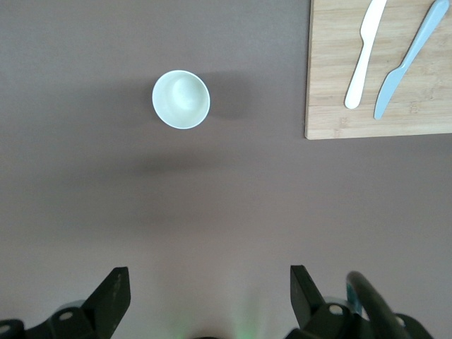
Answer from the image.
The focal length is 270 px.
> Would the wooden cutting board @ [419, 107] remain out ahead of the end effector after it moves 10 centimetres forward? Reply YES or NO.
YES.
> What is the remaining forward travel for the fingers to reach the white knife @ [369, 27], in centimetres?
About 24.4 centimetres.
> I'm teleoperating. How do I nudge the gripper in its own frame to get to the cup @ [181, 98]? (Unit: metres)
Left 0.061 metres, up 0.143 metres, forward 0.294 metres.
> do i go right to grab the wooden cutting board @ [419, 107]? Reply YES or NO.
YES.
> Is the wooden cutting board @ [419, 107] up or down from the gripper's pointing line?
Up.
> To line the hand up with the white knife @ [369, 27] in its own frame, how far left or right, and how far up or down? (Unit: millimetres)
Right 213 millimetres, up 234 millimetres.
